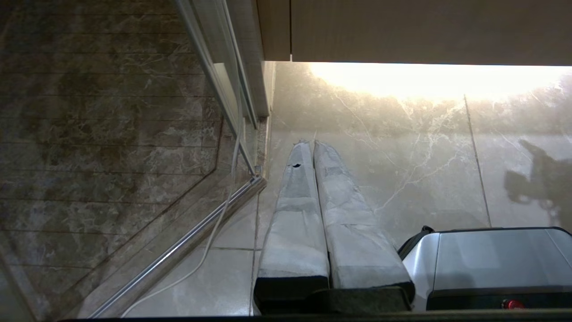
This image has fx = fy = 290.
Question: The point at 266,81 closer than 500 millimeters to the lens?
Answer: No.

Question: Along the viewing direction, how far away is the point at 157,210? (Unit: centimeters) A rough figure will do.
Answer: About 69 centimeters from the camera.

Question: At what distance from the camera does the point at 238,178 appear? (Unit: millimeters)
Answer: Its depth is about 715 millimeters.

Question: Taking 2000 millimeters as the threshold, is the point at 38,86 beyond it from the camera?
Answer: No.

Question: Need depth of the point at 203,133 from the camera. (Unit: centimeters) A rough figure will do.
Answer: Its depth is about 77 centimeters.

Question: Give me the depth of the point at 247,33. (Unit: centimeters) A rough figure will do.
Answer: I'd say 49 centimeters.

